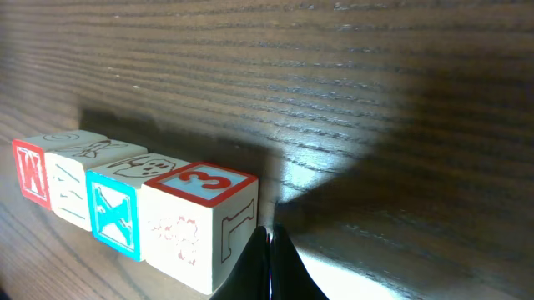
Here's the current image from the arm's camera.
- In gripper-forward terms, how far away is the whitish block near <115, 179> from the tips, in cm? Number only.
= 0.9
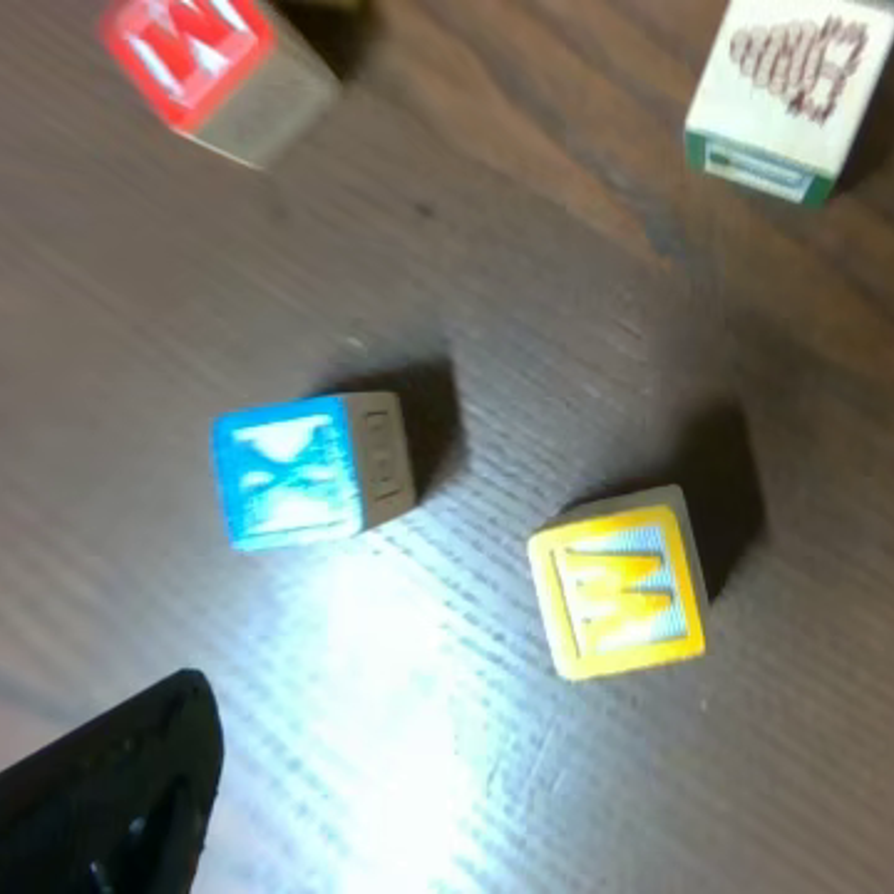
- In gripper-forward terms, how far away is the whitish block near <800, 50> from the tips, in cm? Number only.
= 8.6
